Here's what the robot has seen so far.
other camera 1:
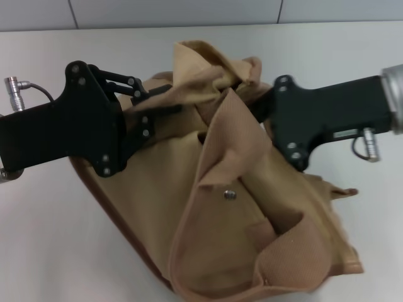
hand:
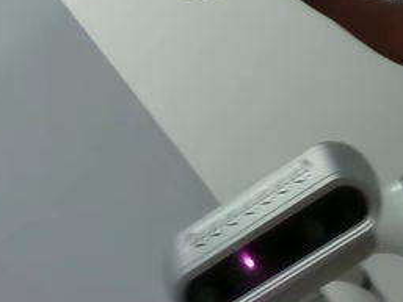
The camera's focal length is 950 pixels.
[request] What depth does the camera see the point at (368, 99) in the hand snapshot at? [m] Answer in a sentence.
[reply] The depth of the point at (368, 99) in the hand snapshot is 2.46 m.
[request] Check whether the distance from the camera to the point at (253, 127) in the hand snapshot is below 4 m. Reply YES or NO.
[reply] YES
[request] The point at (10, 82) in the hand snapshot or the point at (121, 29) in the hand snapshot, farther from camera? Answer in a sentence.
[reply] Of the point at (10, 82) in the hand snapshot and the point at (121, 29) in the hand snapshot, the one farther from the camera is the point at (121, 29) in the hand snapshot.
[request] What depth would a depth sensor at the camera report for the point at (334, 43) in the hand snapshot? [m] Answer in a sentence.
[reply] In camera coordinates, the point at (334, 43) in the hand snapshot has a depth of 2.50 m.
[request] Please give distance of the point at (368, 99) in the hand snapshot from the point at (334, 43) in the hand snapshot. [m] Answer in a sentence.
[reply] The 3D distance between the point at (368, 99) in the hand snapshot and the point at (334, 43) in the hand snapshot comes to 0.17 m.
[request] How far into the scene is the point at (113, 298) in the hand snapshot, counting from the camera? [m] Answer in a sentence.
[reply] The z-distance from the camera to the point at (113, 298) in the hand snapshot is 0.86 m.
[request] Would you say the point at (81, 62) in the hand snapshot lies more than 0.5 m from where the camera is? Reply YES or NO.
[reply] YES
